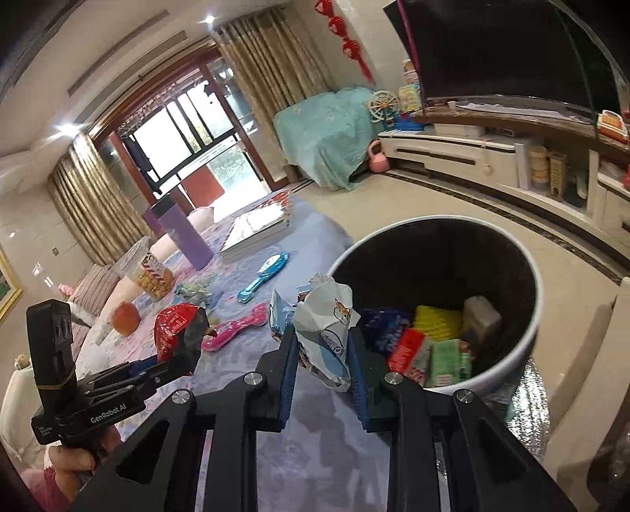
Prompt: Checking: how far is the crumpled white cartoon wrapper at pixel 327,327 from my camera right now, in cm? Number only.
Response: 11.7

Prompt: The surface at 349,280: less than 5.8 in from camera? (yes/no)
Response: No.

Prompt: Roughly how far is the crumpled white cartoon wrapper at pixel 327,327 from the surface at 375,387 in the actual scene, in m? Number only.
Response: 0.046

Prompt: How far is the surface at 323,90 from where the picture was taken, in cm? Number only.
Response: 204.6

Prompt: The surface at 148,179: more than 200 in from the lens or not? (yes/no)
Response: No.

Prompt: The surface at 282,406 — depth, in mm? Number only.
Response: 71

